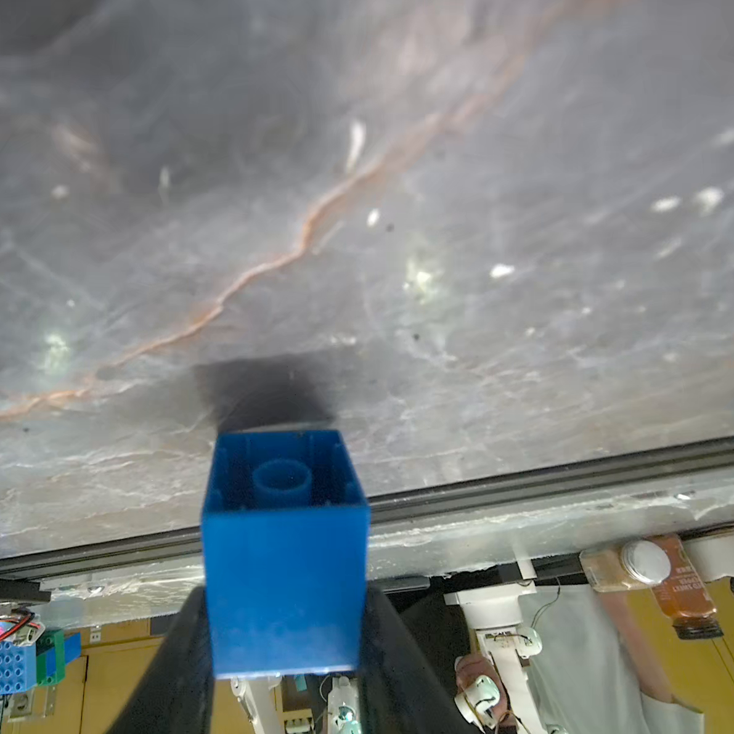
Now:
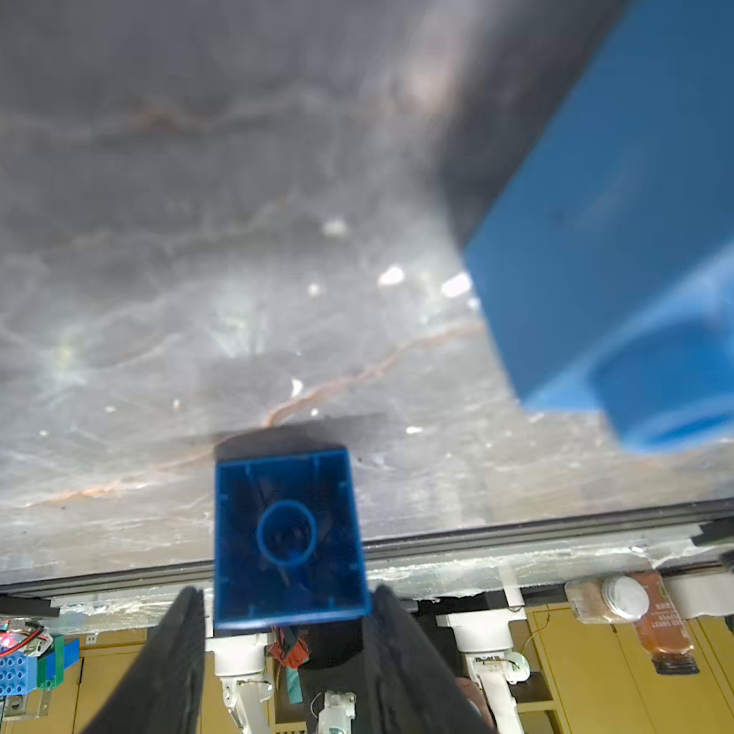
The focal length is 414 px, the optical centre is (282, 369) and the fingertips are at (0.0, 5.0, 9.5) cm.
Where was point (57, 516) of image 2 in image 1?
[20, 445]
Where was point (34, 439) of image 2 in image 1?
out of view
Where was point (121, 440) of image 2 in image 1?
[86, 278]
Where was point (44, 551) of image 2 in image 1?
[18, 509]
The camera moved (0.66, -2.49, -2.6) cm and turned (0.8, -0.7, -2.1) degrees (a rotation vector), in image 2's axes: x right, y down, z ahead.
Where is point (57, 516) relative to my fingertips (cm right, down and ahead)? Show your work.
Match in image 1: (20, 445)
Lens distortion: small, but non-square pixels can throw off triangulation
Depth ≈ 12.3 cm
Right of the camera ≈ -6.7 cm
Down from the camera ≈ 4.1 cm
Offset = (right, down, depth) - fingertips = (-6.7, 4.1, 12.3) - (0.0, 5.0, 9.5) = (-6.7, -0.9, 2.8) cm
Between the fingers? no
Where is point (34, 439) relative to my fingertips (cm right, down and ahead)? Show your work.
Match in image 1: out of view, so can't triangulate
Depth ≈ 8.0 cm
Right of the camera = (x - centre x) × depth / focal length = (34 - 282) × 8.0 / 414 = -4.8 cm
Down from the camera = (y - centre y) × depth / focal length = (439 - 369) × 8.0 / 414 = 1.4 cm
Offset = (right, down, depth) - fingertips = (-4.8, 1.4, 8.0) - (0.0, 5.0, 9.5) = (-4.8, -3.6, -1.5) cm
Between the fingers? no
